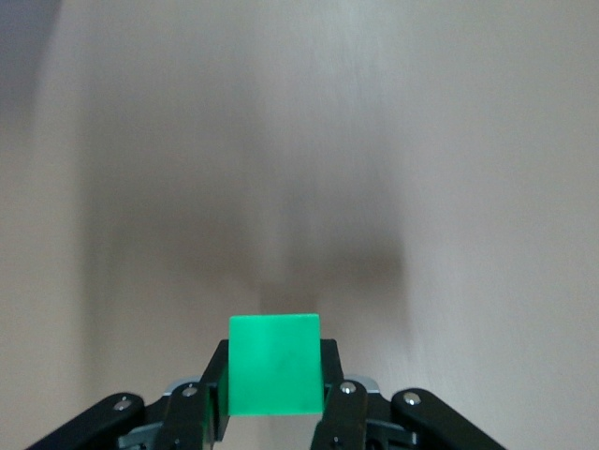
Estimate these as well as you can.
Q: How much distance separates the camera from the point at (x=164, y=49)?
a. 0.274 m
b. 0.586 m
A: a.
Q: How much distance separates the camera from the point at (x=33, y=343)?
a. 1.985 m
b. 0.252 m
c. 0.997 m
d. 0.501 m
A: b.
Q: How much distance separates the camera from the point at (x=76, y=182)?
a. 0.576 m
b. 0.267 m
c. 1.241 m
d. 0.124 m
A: b.
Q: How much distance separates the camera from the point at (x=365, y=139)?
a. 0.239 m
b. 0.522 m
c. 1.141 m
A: a.
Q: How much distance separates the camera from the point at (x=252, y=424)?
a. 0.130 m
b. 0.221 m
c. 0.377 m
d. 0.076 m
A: b.
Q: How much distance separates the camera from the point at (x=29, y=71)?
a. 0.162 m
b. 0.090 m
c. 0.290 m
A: c.
